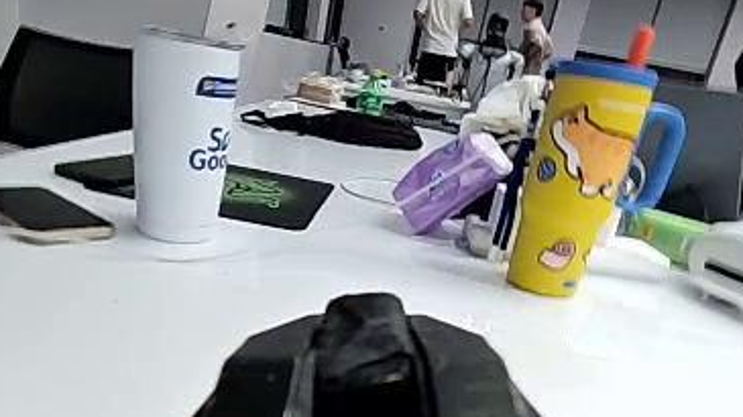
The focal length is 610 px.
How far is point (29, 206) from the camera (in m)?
0.507
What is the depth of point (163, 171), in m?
0.509
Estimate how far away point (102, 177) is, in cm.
62.5
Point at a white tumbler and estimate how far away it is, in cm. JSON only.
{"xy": [186, 76], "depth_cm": 48.1}
